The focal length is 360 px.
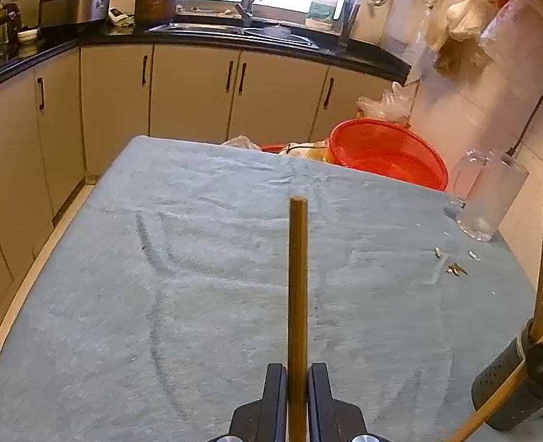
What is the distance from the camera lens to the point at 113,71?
1375 millimetres

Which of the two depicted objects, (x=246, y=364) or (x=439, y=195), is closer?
(x=246, y=364)

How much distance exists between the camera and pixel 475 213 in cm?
55.2

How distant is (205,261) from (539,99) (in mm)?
779

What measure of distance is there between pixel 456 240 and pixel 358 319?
0.288 metres

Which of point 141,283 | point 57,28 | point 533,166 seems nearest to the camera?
point 141,283

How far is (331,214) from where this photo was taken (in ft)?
1.676

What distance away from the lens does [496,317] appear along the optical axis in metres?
0.402

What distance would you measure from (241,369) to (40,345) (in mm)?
190

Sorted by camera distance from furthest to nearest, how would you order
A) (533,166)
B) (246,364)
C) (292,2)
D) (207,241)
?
(292,2)
(533,166)
(207,241)
(246,364)

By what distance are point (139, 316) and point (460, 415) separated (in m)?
0.331

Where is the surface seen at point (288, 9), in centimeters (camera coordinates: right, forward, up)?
(7.5, 178.0, 122.0)

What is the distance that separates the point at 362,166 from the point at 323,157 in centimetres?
17.0

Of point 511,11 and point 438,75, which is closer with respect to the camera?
point 511,11

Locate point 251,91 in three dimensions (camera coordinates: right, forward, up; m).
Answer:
(-0.092, 1.471, 0.561)

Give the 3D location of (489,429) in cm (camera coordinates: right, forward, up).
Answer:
(22.0, 26.3, -20.2)

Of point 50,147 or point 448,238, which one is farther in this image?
point 50,147

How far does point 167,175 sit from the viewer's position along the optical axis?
0.519 metres

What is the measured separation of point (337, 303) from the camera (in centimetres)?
37.3

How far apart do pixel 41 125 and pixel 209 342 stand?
128.9cm

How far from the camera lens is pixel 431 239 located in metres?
0.517

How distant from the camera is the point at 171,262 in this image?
37.8cm

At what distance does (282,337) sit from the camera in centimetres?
32.5
